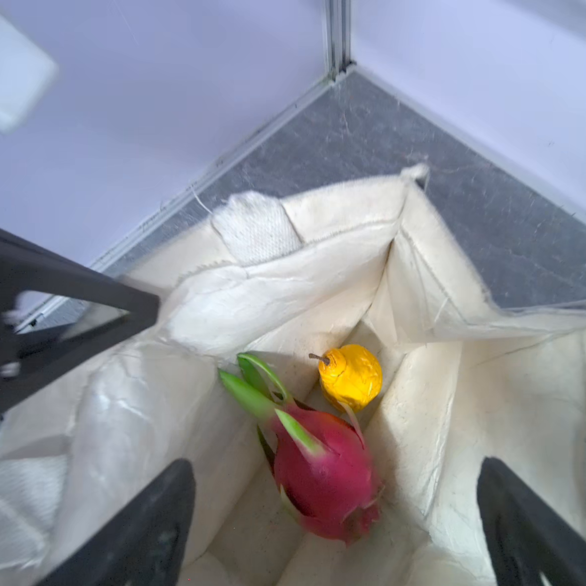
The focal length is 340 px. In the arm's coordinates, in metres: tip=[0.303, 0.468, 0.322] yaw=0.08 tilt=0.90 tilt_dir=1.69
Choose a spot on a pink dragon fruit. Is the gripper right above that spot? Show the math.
Pink dragon fruit: pixel (321, 463)
Where the gripper would land: (341, 462)
Gap right in the picture ~ -0.017 m
Gap up in the picture ~ -0.001 m
Picture right, in the arm's axes = (cos(yaw), sin(yaw)) = (cos(0.08), sin(0.08)) = (0.997, 0.080)
Picture up, in the arm's axes = (-sin(yaw), cos(yaw)) = (-0.080, 0.997)
Move = gap right * picture right + gap up * picture up = -0.017 * (0.997, 0.080) + (-0.001) * (-0.080, 0.997) = (-0.017, -0.002) m
New position = tip + move = (0.303, 0.468) + (-0.017, -0.002) = (0.286, 0.466) m
Length of the move = sqrt((-0.017)**2 + (-0.002)**2) = 0.017 m
Lined up (within 0.02 m)? 0.017 < 0.02, so yes
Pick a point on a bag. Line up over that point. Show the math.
Bag: pixel (311, 272)
Where the gripper would land: (341, 462)
Gap right in the picture ~ -0.016 m
Gap up in the picture ~ 0.108 m
Picture right, in the arm's axes = (cos(yaw), sin(yaw)) = (cos(0.08), sin(0.08)) = (0.997, 0.080)
Picture up, in the arm's axes = (-sin(yaw), cos(yaw)) = (-0.080, 0.997)
Move = gap right * picture right + gap up * picture up = -0.016 * (0.997, 0.080) + 0.108 * (-0.080, 0.997) = (-0.025, 0.106) m
New position = tip + move = (0.303, 0.468) + (-0.025, 0.106) = (0.278, 0.574) m
Length of the move = sqrt((-0.025)**2 + 0.106**2) = 0.109 m
Already lined up (within 0.02 m)? 0.109 >= 0.02, so no
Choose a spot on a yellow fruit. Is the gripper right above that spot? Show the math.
Yellow fruit: pixel (351, 374)
Where the gripper would land: (341, 462)
Gap right in the picture ~ 0.010 m
Gap up in the picture ~ 0.076 m
Picture right, in the arm's axes = (cos(yaw), sin(yaw)) = (cos(0.08), sin(0.08)) = (0.997, 0.080)
Picture up, in the arm's axes = (-sin(yaw), cos(yaw)) = (-0.080, 0.997)
Move = gap right * picture right + gap up * picture up = 0.010 * (0.997, 0.080) + 0.076 * (-0.080, 0.997) = (0.004, 0.077) m
New position = tip + move = (0.303, 0.468) + (0.004, 0.077) = (0.307, 0.545) m
Length of the move = sqrt(0.004**2 + 0.077**2) = 0.077 m
Lined up (within 0.02 m)? 0.077 >= 0.02, so no
